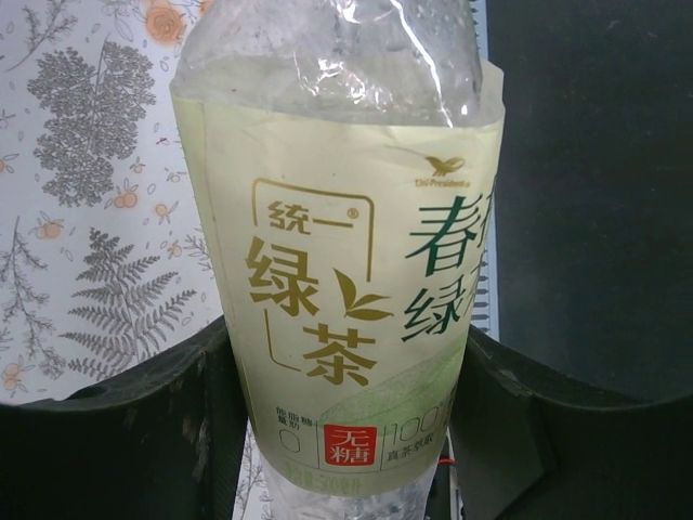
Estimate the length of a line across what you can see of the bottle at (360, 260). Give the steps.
Real span ~ 5.0 cm
Edges: (212, 260), (480, 260)
Span in the image = 480 - 212 = 268 px
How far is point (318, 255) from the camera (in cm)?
6.8
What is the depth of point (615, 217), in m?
0.378
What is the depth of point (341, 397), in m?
0.086
